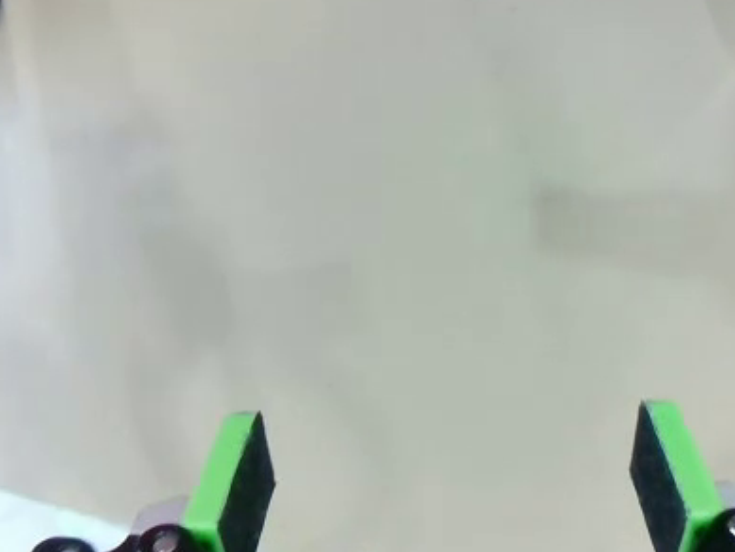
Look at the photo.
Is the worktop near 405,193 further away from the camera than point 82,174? Nope
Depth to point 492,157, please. 29.2 centimetres
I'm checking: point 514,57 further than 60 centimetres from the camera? Nope
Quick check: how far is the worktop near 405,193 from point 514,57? 8.1 centimetres
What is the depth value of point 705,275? 26.6 centimetres
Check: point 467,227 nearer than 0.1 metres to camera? Nope
